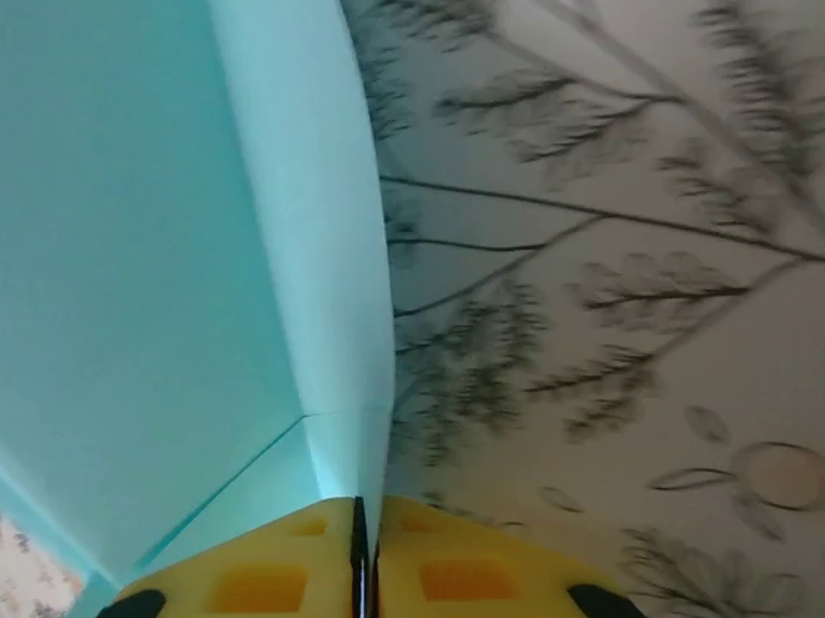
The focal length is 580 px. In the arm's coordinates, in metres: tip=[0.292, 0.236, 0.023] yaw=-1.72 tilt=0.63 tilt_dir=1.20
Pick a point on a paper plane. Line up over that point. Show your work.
Paper plane: at (102, 244)
Spot straight below the gripper: (398, 489)
Error right in the image ~ -0.031 m
Error up in the image ~ 0.046 m
Image right, in the arm's axes = (cos(yaw), sin(yaw)) = (cos(-1.72), sin(-1.72)) = (-0.149, -0.989)
Image up, in the arm's axes = (-sin(yaw), cos(yaw)) = (0.989, -0.149)
Move = error right * image right + error up * image up = -0.031 * (-0.149, -0.989) + 0.046 * (0.989, -0.149) = (0.050, 0.024) m
New position = tip + move = (0.292, 0.236) + (0.050, 0.024) = (0.342, 0.260) m
Length of the move = sqrt(0.050**2 + 0.024**2) = 0.055 m
Lined up to begin with (within 0.02 m)? 0.055 >= 0.02, so no
